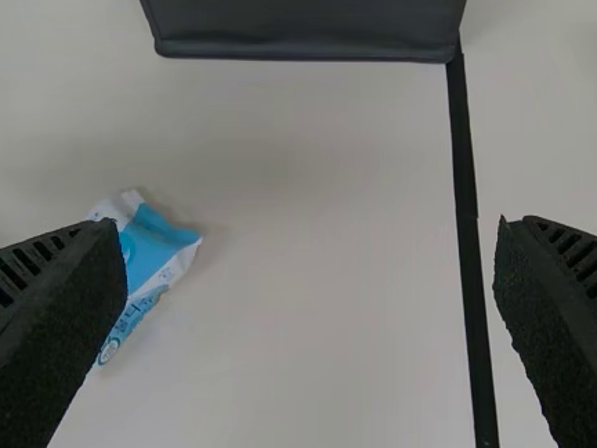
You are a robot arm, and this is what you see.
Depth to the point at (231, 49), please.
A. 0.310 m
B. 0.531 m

B

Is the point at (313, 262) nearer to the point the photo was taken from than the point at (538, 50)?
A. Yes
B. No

A

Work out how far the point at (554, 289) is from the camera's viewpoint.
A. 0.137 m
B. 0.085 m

B

